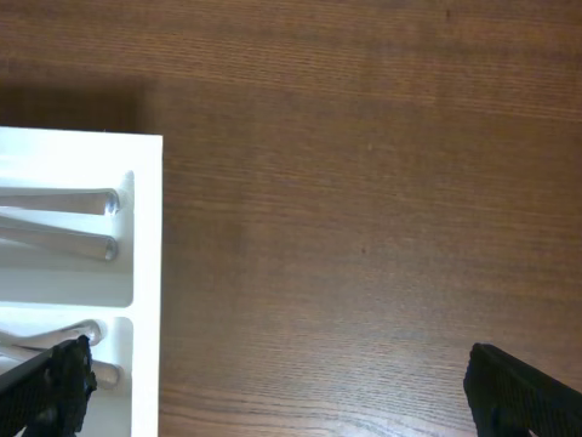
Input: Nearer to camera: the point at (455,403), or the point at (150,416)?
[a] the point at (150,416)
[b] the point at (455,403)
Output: a
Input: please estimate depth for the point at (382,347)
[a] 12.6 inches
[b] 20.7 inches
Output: a
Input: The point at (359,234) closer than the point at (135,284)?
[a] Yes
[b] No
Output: b
